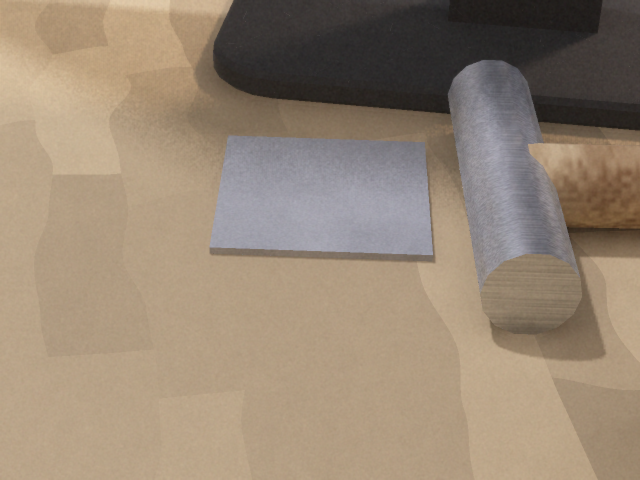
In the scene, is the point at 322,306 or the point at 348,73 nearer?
the point at 322,306

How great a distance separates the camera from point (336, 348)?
355 millimetres

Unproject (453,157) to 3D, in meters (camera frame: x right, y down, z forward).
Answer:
(0.043, -0.027, 0.438)

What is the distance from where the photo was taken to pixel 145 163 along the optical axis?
0.430 meters

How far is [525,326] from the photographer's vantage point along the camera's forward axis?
0.360 m

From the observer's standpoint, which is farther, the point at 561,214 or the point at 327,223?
the point at 327,223

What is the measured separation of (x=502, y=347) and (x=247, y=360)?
2.67 inches

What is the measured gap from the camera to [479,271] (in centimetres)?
35.9

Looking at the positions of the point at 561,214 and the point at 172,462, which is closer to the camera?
the point at 172,462

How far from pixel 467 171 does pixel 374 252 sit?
37 mm

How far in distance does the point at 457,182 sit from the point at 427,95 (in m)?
0.045

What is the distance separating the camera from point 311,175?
0.422m

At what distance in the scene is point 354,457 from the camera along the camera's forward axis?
32.1cm

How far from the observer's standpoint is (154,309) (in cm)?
36.7

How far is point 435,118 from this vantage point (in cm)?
45.9

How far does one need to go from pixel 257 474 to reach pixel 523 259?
0.090 meters

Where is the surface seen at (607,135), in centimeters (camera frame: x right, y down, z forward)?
(9.7, -3.5, 45.2)
